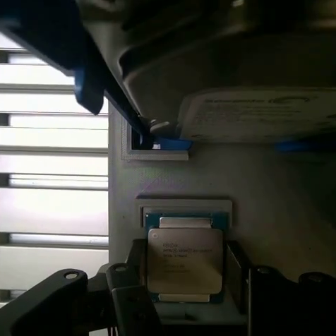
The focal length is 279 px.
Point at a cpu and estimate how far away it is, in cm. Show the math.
Position in the image: (185, 260)
Endpoints: (184, 217), (184, 301)
Size in the image = 301 - 217 = 84 px
Actual size ≈ 4.4 cm
Distance = focal length · actual size / size in the image = 279 · 4.4 / 84 = 14.6 cm
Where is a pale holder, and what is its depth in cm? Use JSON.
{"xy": [185, 206], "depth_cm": 16.4}
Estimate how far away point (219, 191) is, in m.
0.172
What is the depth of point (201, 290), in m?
0.144
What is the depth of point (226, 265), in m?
0.142
